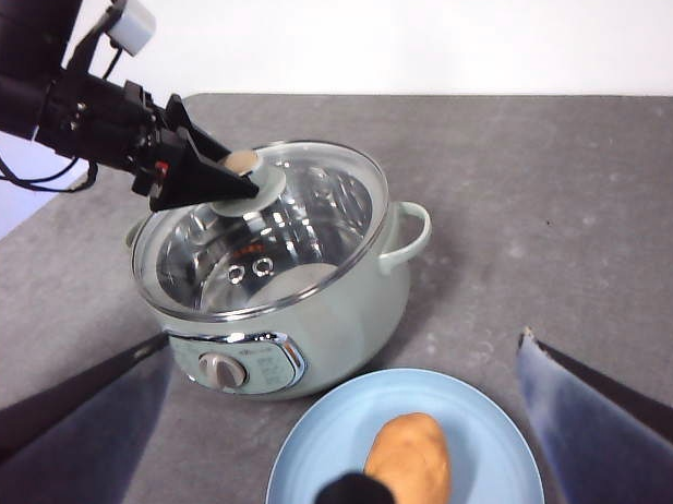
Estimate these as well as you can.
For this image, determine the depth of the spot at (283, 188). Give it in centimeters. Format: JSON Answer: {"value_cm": 42.1}
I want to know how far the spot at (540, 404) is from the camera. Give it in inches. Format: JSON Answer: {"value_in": 4.6}
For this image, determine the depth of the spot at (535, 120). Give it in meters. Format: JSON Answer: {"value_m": 0.687}
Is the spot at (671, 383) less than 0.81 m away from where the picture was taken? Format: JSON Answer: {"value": true}
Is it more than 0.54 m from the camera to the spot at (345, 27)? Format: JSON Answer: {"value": true}
